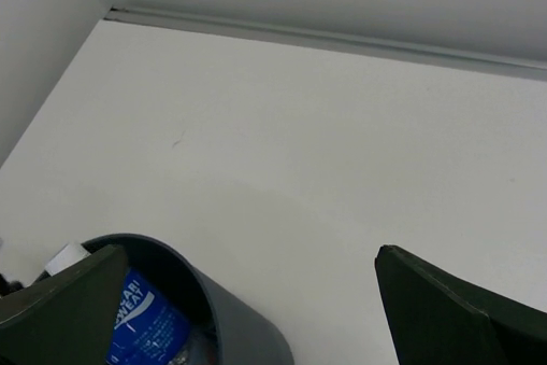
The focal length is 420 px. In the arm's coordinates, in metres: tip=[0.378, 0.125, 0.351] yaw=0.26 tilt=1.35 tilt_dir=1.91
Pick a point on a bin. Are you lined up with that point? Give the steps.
Bin: at (250, 360)
Spot straight below the gripper: (367, 358)
Offset right in the picture ≈ -0.066 m
Offset up in the picture ≈ -0.015 m
Picture right, in the arm's axes = (cos(yaw), sin(yaw)) = (cos(0.26), sin(0.26)) = (0.966, 0.257)
Picture up, in the arm's axes = (-sin(yaw), cos(yaw)) = (-0.257, 0.966)
Move = offset right × picture right + offset up × picture up = -0.066 × (0.966, 0.257) + (-0.015) × (-0.257, 0.966) = (-0.060, -0.031) m
New position = tip + move = (0.378, 0.125) + (-0.060, -0.031) = (0.318, 0.094) m
Distance to move = √((-0.060)² + (-0.031)²) = 0.068 m
Lined up (within 0.02 m)? 0.068 ≥ 0.02, so no
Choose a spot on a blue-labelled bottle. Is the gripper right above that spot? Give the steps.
Blue-labelled bottle: at (144, 322)
Spot straight below the gripper: (367, 358)
Offset right in the picture ≈ -0.137 m
Offset up in the picture ≈ 0.011 m
Picture right, in the arm's axes = (cos(yaw), sin(yaw)) = (cos(0.26), sin(0.26)) = (0.966, 0.257)
Picture up, in the arm's axes = (-sin(yaw), cos(yaw)) = (-0.257, 0.966)
Move = offset right × picture right + offset up × picture up = -0.137 × (0.966, 0.257) + 0.011 × (-0.257, 0.966) = (-0.135, -0.025) m
New position = tip + move = (0.378, 0.125) + (-0.135, -0.025) = (0.243, 0.100) m
Distance to move = √((-0.135)² + (-0.025)²) = 0.137 m
Lined up (within 0.02 m)? 0.137 ≥ 0.02, so no
